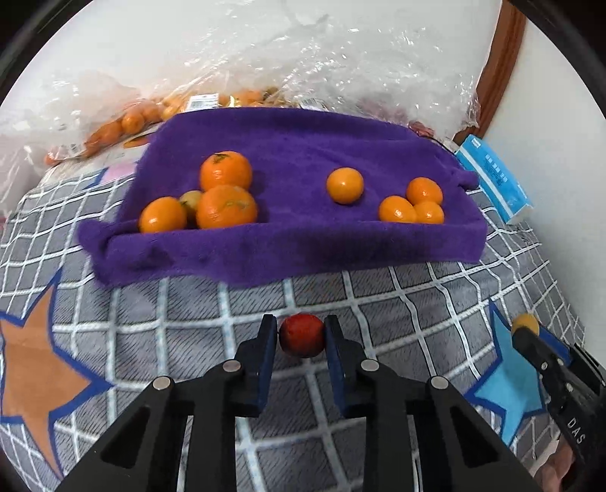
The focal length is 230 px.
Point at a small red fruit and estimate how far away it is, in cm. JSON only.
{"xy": [302, 334], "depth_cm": 10.6}
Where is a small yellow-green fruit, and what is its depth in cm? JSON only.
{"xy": [190, 199], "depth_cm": 15.2}
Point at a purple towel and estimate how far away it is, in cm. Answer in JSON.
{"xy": [295, 242], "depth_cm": 13.8}
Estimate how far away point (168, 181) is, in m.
0.166
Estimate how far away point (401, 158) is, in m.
0.253
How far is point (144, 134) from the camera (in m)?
0.253
